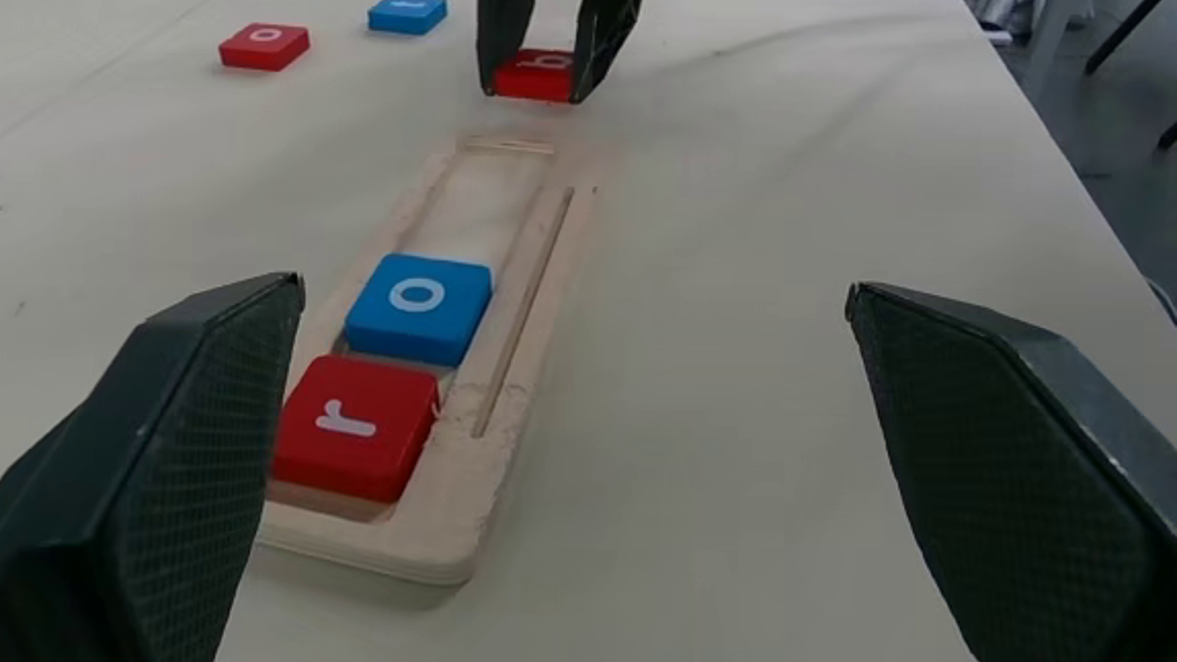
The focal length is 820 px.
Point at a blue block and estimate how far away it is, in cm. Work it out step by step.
Position in the image: (407, 9)
Edges: (368, 11), (446, 17)
Size in the image = sqrt((446 - 368)**2 + (17 - 11)**2) = 78 px
Real size ~ 3.9 cm
Distance from the camera = focal length * real size / size in the image = 820 * 3.9 / 78 = 41.0 cm
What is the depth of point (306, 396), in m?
0.190
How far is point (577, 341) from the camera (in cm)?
21.8
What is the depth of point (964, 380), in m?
0.079
